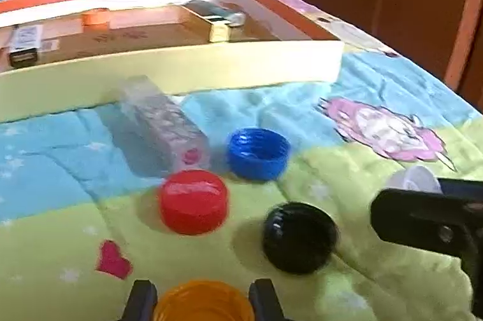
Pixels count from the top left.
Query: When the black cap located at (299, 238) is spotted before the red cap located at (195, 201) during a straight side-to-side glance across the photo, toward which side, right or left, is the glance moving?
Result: Left.
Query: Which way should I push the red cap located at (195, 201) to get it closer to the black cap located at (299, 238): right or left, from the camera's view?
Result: Right.
